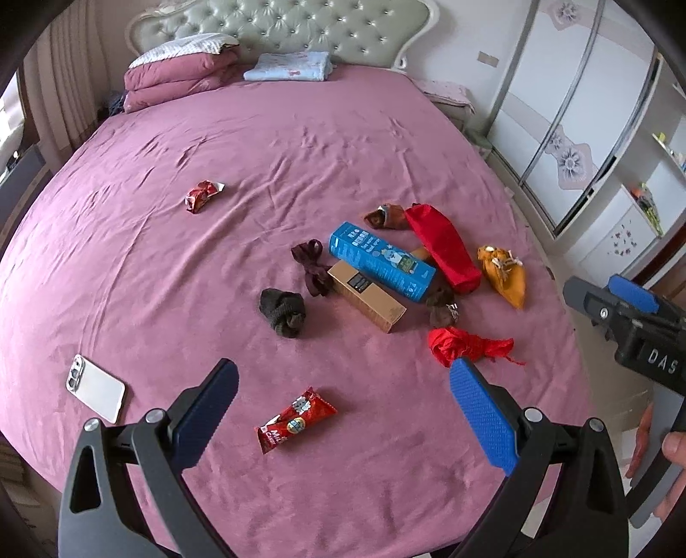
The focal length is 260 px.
Which is nearest the camera out of the bed seen at [300, 163] and the snack packet seen at [296, 421]? Answer: snack packet
Depth estimate for the surface at [341, 287], please. (in m) Leave out the unit. Answer: 0.39
closer one? the surface at [203, 269] / the surface at [139, 398] Answer: surface at [139, 398]
Judging from the image, how far is the bed seen at [300, 163] from the surface at [537, 152], in m? Leave out the unit. Answer: 1.74
What's the 3D distance the surface at [564, 333] to the snack packet seen at [296, 421], in m? Leave out the unit. Answer: 0.57
